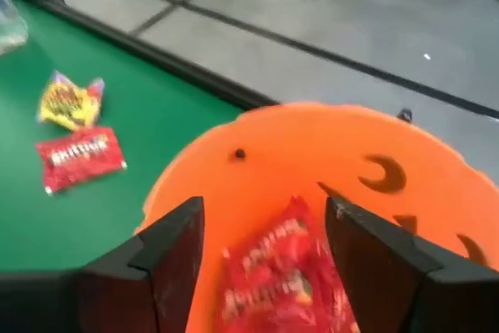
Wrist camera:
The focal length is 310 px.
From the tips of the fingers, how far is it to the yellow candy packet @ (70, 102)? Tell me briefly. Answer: It's 34.3 cm.
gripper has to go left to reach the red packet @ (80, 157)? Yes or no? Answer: yes
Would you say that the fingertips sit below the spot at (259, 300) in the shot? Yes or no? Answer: No.
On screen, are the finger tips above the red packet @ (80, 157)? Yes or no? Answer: No.
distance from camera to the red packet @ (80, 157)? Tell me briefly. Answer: 32.9 cm from the camera.
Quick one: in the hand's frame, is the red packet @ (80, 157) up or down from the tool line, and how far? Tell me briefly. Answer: Go 5.7 cm down.
